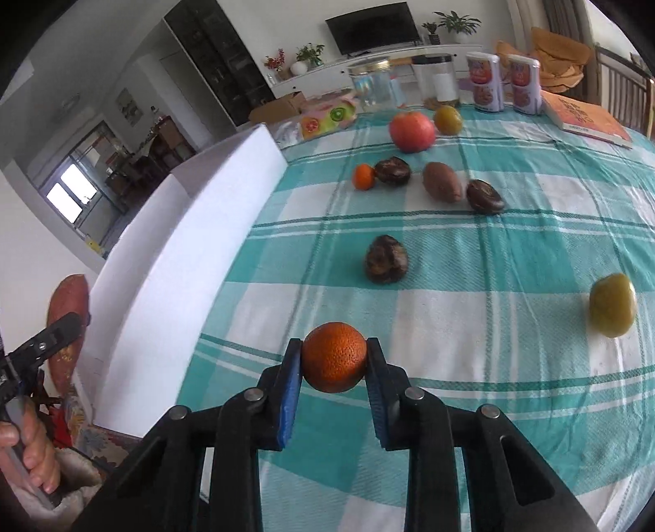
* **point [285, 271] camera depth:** 28.3 centimetres
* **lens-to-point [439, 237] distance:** 22.9 centimetres
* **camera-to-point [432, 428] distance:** 5.6 centimetres
